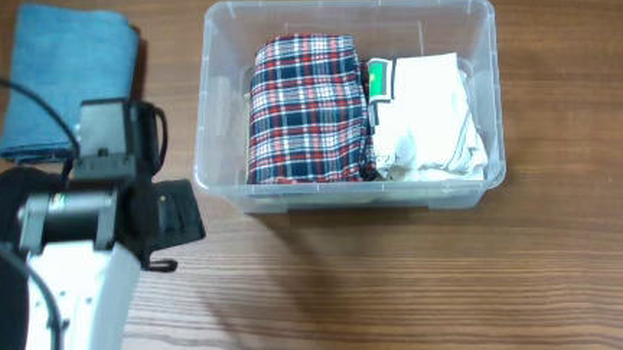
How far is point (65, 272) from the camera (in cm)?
44.8
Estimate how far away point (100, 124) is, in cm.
53.0
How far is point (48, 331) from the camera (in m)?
0.431
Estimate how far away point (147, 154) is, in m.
0.559
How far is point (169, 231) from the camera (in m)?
0.660
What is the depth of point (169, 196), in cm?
66.2
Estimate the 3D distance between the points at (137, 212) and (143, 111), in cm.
11.6
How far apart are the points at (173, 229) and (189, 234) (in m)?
0.027
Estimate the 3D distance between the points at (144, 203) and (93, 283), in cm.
7.9
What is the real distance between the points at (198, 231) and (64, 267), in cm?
24.2
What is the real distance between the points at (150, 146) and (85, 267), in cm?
14.8
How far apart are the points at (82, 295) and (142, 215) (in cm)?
7.7
